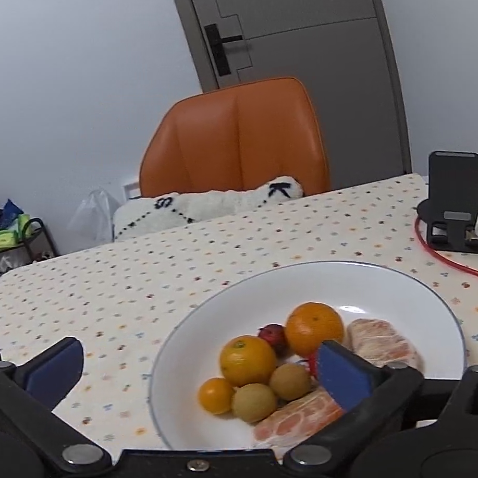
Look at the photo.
For the smaller orange fruit at pixel (217, 395) to end up at the phone stand at pixel (454, 200), does it shift right or left?
right
Is the smaller orange fruit at pixel (217, 395) narrow enough to grasp if the fingers open to 0.5 in?
no
Versus the phone stand at pixel (454, 200), is the small red fruit at pixel (273, 335) further right or further left in the image?
left
To put the plate at pixel (421, 291) where the smaller orange fruit at pixel (217, 395) is, should it go right or left in the photo?
left
can you tell me if the phone stand at pixel (454, 200) is down or up from the plate at pixel (421, 291) in the picture?
up
Starting at the small red fruit at pixel (273, 335) in the picture, would you move down or up to reach the phone stand at pixel (454, 200)?
up
